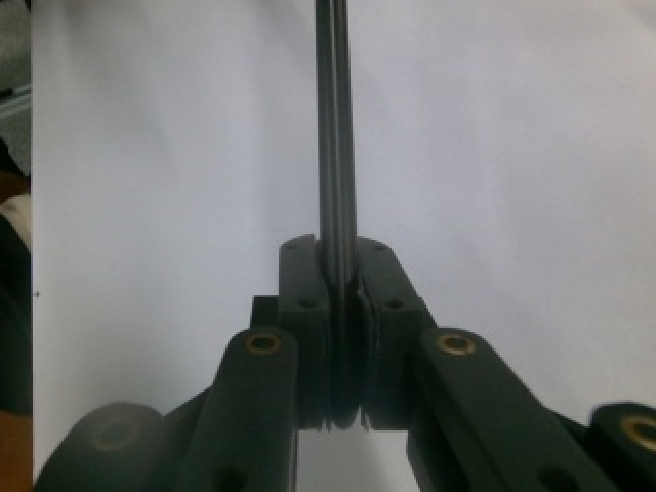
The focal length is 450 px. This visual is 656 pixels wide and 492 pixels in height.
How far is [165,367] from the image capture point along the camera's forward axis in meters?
0.153

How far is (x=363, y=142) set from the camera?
0.190 m

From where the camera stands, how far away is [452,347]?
0.230 ft

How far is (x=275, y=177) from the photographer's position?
186 millimetres

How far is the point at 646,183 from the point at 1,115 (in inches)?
58.85

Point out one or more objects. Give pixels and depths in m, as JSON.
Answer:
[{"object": "brush", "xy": [335, 124], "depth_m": 0.092}]

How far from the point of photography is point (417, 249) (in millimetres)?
167

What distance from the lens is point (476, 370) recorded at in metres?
0.064

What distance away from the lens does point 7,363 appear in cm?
23.3

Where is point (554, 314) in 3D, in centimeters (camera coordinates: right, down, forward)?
(7.4, 2.3, 15.2)

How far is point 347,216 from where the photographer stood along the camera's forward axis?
3.65 inches

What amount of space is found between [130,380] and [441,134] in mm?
154

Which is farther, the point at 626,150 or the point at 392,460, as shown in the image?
the point at 626,150

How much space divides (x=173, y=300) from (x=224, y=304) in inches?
0.81

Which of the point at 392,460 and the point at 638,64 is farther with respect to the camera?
the point at 638,64

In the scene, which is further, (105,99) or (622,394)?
(105,99)

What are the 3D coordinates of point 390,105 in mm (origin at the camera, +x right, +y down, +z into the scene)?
(27, -62, 198)

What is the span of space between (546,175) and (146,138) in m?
0.171
